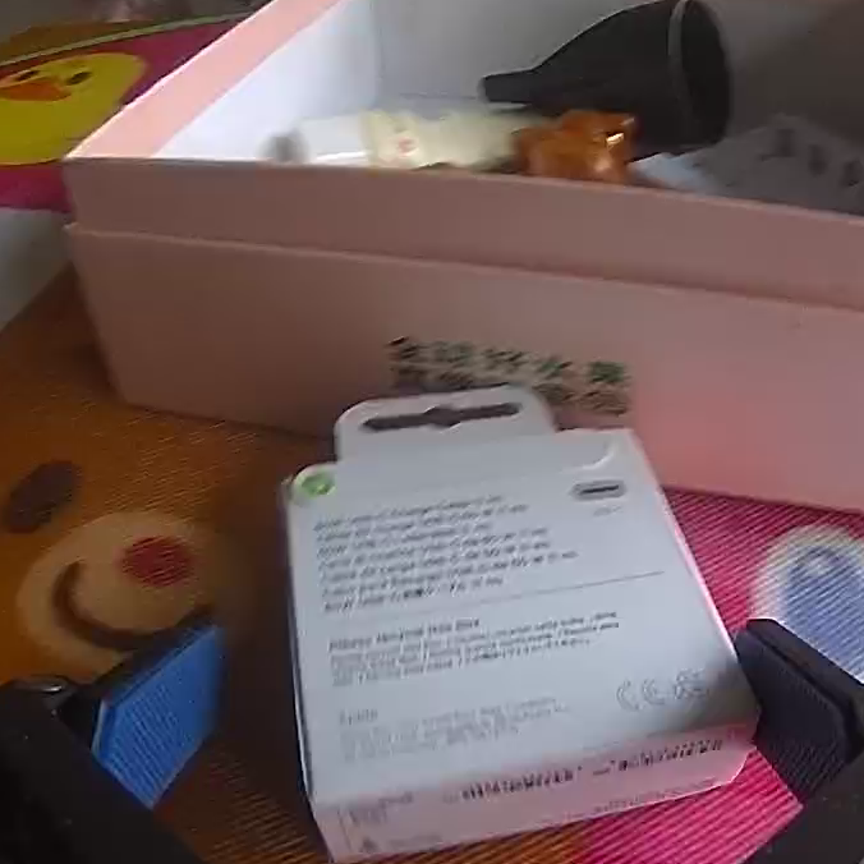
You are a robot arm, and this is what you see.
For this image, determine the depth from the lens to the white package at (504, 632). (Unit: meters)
approximately 0.125 meters
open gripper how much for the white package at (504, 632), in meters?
approximately 0.058 meters
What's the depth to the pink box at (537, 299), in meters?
approximately 0.175 meters
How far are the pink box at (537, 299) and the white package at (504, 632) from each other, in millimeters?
approximately 71 millimeters
